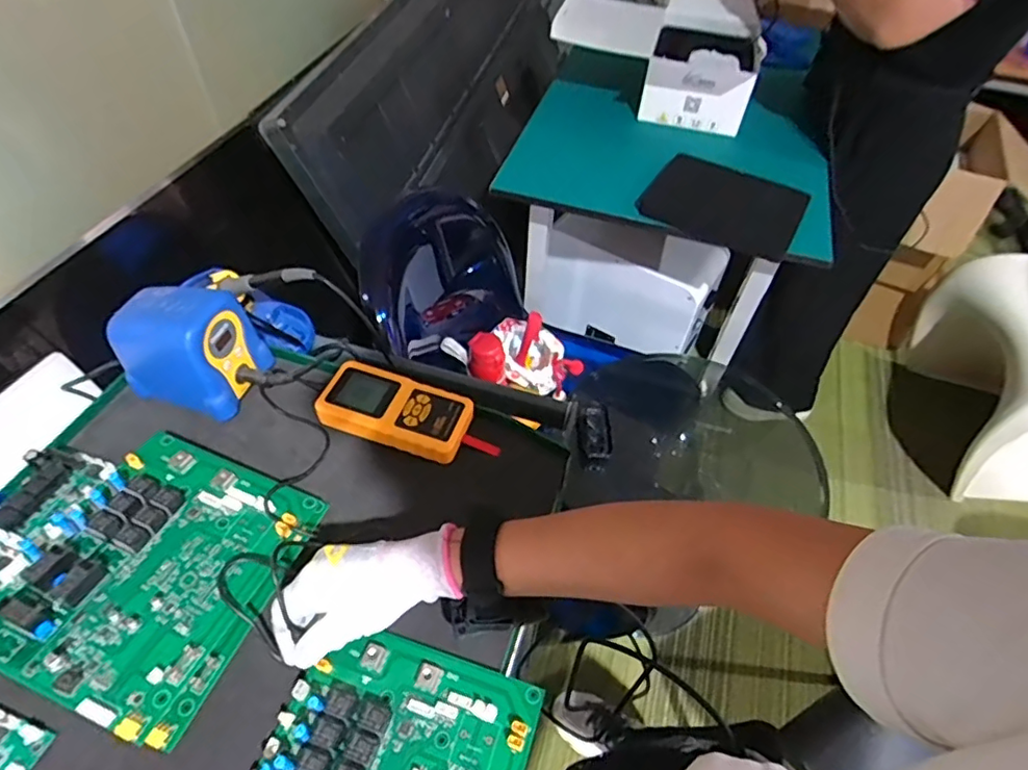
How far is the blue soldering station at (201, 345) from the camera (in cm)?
56.9
